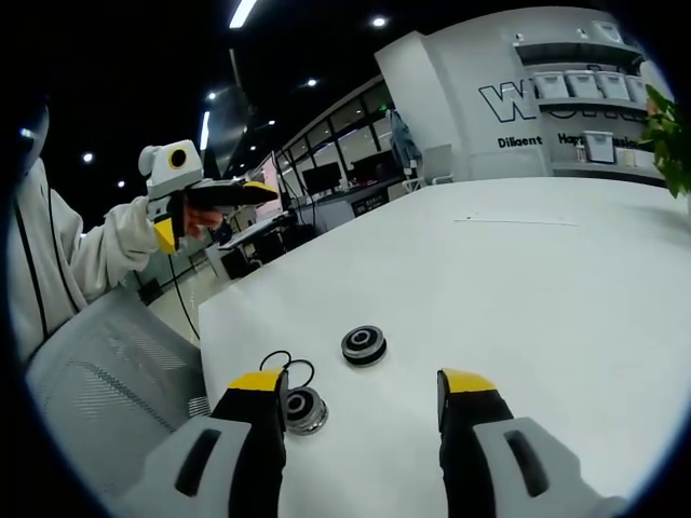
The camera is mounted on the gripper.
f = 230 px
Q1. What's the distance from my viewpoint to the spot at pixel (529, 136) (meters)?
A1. 1.571

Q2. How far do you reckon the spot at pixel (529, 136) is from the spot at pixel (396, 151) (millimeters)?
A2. 1560

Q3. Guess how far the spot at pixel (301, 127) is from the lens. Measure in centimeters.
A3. 405.1

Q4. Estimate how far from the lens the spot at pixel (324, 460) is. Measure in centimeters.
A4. 11.7

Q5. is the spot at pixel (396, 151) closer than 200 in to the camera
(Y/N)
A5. Y.

